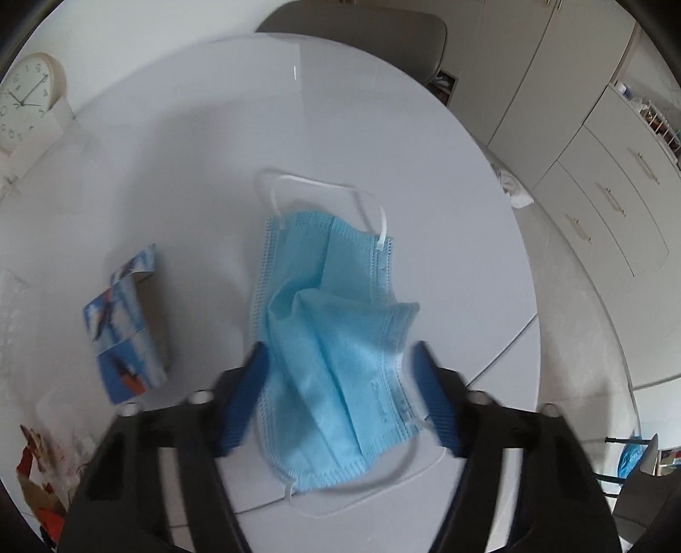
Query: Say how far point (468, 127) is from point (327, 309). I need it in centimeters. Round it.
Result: 183 centimetres
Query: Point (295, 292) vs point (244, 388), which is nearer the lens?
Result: Point (244, 388)
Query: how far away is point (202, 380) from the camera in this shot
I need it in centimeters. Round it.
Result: 13 centimetres
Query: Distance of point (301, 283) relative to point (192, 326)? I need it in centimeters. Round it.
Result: 8 centimetres
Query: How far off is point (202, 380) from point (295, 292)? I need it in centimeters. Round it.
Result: 8 centimetres
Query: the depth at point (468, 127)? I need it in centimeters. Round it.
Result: 136 centimetres
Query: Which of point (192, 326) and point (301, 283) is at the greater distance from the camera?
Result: Point (192, 326)
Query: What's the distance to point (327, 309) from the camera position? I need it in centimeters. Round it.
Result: 10 centimetres
